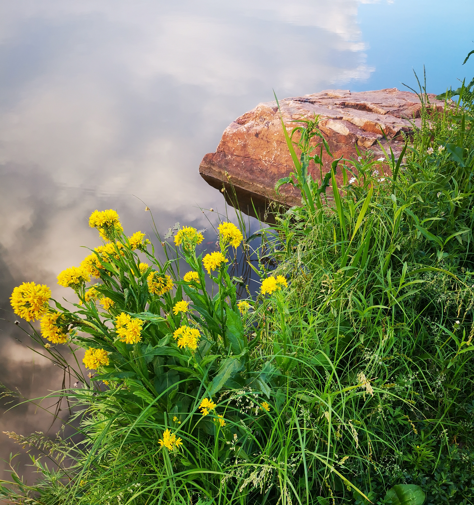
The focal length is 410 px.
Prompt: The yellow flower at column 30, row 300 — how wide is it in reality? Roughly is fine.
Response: approx. 6 cm

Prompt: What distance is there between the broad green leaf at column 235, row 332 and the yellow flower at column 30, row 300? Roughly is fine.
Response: approx. 31 cm

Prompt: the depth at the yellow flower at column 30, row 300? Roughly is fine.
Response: approx. 58 cm

